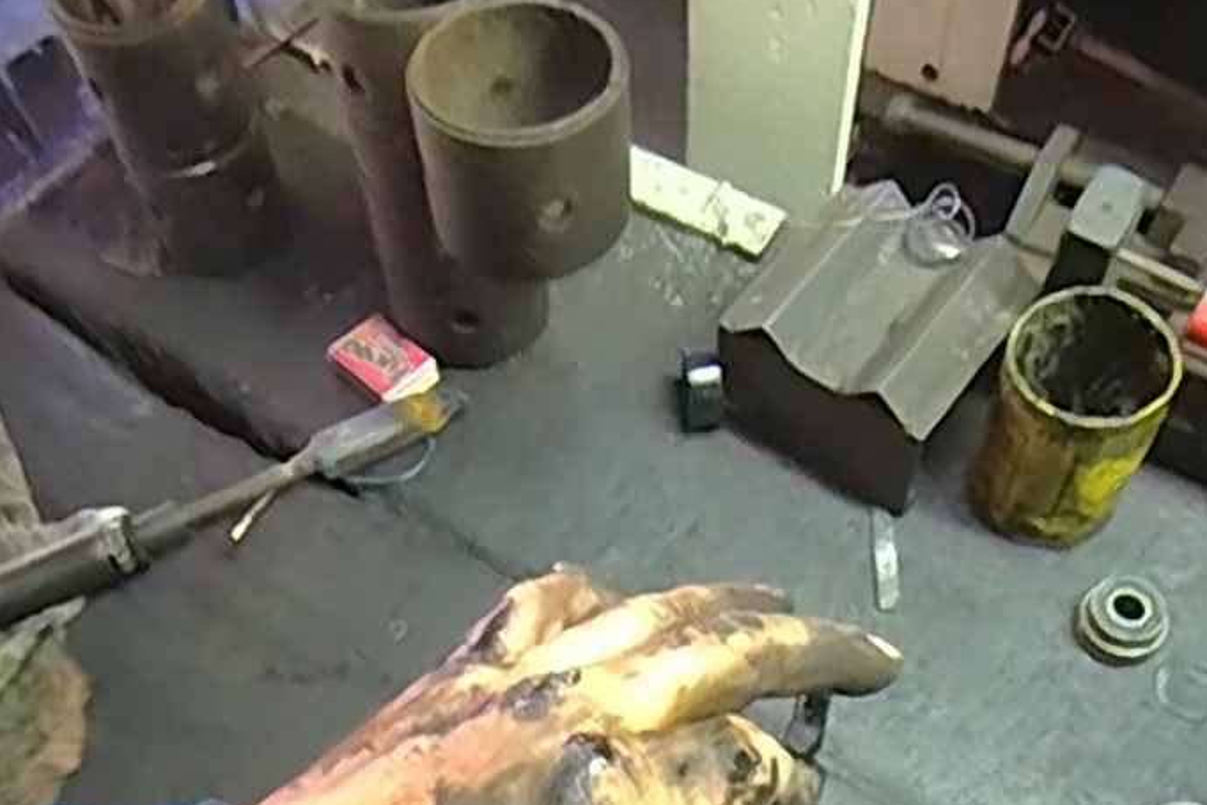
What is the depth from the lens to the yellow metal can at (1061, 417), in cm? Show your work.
Edge pixels: (1123, 291), (1016, 541)
Physical size parallel to the image plane ≈ 13.2 cm
Size in the image = √((1123 − 1016)² + (541 − 291)²) = 272 px
Focal length ≈ 1270 px
Depth = focal length × physical size ÷ size in the image = 1270 × 13.2 ÷ 272 = 61.6 cm
